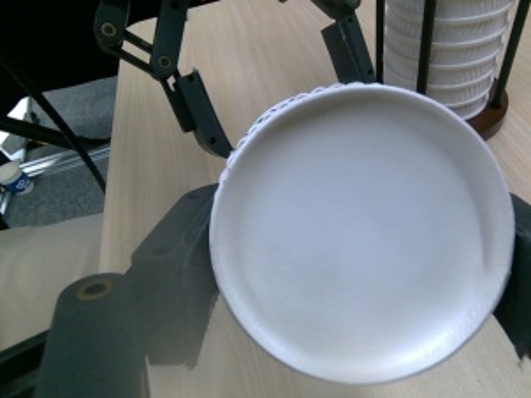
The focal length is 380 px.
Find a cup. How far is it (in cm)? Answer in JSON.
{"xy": [9, 175], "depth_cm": 129.3}
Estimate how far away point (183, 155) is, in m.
0.309
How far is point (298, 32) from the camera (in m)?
0.417
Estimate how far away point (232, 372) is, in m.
0.195
